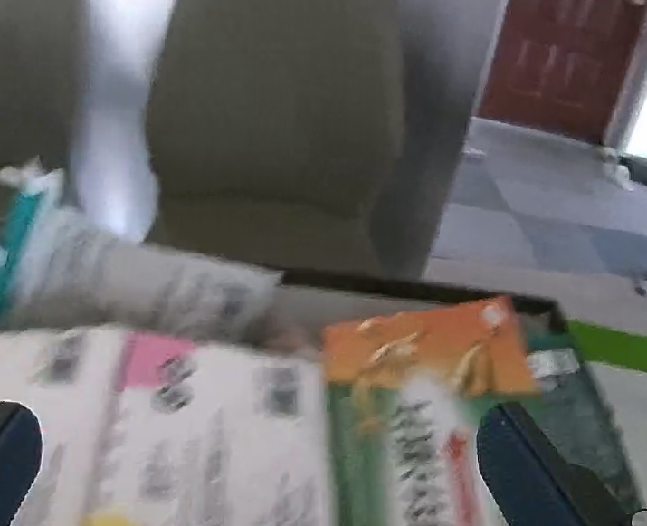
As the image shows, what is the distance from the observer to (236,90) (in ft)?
3.161

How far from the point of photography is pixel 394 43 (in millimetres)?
942

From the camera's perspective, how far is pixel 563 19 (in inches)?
96.66

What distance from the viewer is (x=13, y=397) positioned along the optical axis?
183 millimetres

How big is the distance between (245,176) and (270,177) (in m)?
0.046

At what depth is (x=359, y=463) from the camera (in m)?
0.196

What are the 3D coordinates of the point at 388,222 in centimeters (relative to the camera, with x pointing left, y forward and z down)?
(-14.8, 125.6, -9.1)

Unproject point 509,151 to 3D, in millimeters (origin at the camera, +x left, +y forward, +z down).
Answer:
(-897, 2531, -523)

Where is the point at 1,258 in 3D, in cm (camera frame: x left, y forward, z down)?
(16.0, 24.5, -0.1)

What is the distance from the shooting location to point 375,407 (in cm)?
21.5

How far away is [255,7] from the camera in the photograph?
0.921 m

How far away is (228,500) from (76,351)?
0.282 feet

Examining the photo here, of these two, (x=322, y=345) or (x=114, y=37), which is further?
(x=114, y=37)

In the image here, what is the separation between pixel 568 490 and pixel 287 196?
97.9 cm

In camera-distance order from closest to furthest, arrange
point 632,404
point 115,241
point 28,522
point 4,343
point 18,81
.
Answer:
point 28,522
point 4,343
point 115,241
point 632,404
point 18,81

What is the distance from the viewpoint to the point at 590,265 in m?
1.902

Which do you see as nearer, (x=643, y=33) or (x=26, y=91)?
(x=26, y=91)

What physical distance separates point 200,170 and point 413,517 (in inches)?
35.84

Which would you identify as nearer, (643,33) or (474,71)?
(474,71)

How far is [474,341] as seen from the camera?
0.779 ft

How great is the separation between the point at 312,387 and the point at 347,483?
4.4cm

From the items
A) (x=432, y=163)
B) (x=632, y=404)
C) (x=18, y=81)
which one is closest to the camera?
(x=632, y=404)

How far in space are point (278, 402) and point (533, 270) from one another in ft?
5.733
